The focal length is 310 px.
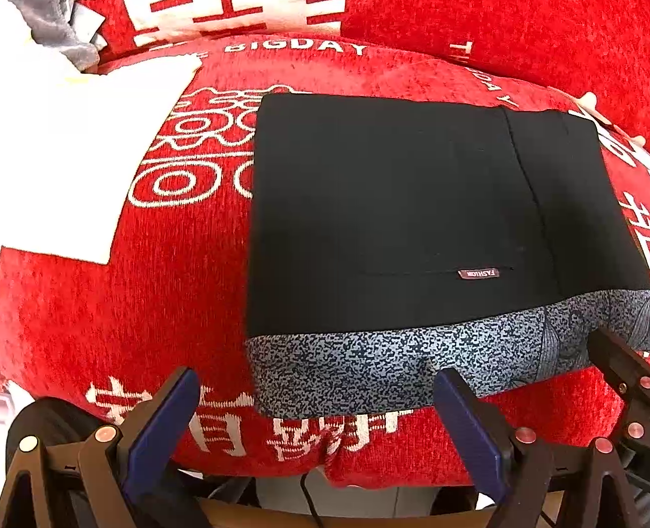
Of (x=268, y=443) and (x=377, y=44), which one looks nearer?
(x=268, y=443)

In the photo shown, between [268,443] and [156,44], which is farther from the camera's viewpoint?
[156,44]

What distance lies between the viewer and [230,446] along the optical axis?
18.2 centimetres

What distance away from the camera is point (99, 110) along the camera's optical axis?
26.4 centimetres

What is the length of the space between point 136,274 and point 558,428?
0.339 m

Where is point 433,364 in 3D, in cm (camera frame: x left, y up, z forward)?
(-4.8, -4.4, 12.7)

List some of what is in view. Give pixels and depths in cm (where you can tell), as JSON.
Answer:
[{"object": "grey garment", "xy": [42, 7]}, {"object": "white cloth", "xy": [27, 153]}, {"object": "red sofa seat", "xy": [113, 303], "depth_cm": 18.2}, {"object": "grey speckled band", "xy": [413, 363]}, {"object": "black pants", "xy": [413, 213], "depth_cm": 16.0}]

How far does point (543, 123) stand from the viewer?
0.177m

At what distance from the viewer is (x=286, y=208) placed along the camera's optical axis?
165mm

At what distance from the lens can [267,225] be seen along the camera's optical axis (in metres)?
0.163

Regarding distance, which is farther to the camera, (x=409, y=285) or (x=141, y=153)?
(x=141, y=153)

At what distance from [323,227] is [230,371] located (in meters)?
0.108

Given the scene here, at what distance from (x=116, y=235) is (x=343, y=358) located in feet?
0.629

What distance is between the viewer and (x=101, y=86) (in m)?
0.290

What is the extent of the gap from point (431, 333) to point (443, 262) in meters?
0.038

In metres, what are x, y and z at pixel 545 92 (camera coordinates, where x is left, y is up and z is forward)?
(-0.367, 0.292, 0.360)

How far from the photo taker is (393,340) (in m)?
0.130

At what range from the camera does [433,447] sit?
0.181 metres
